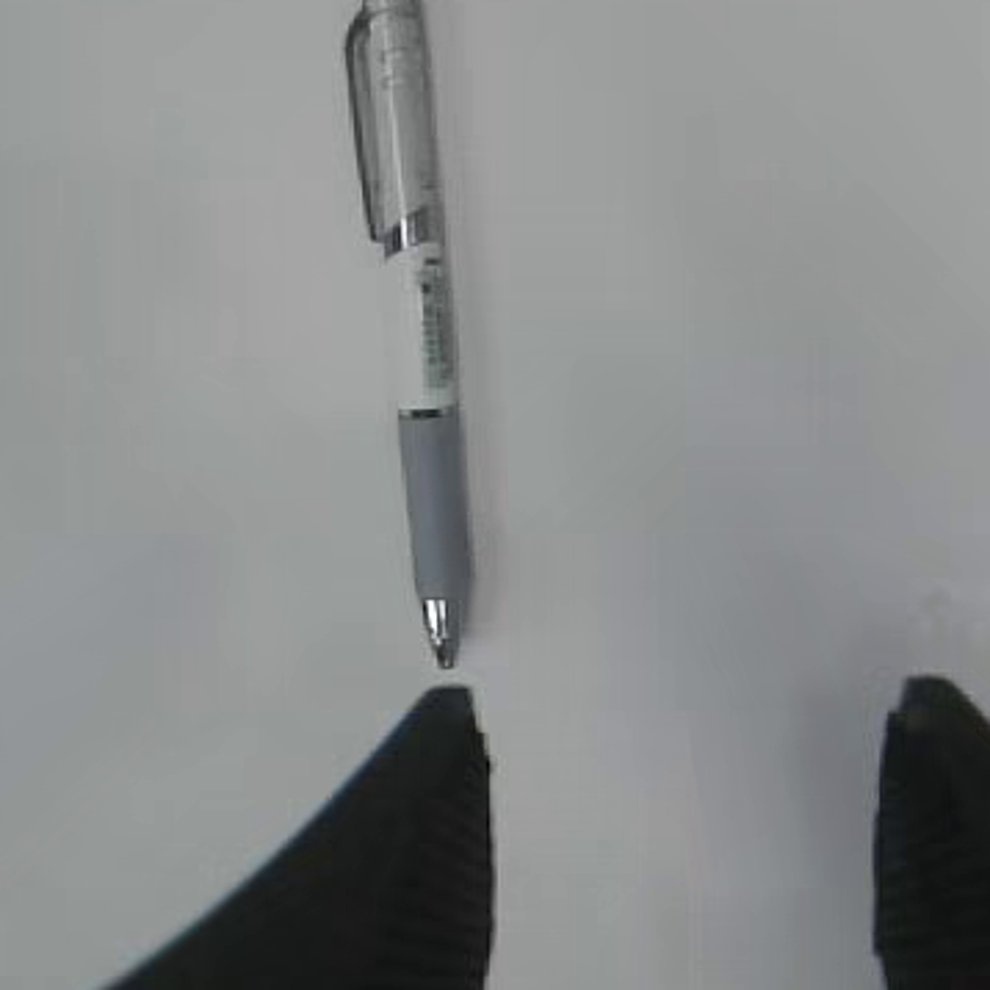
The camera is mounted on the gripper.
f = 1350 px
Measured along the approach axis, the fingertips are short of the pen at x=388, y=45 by 179 mm.
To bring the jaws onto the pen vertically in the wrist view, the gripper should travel 32 mm up.
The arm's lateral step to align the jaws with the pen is 54 mm left.
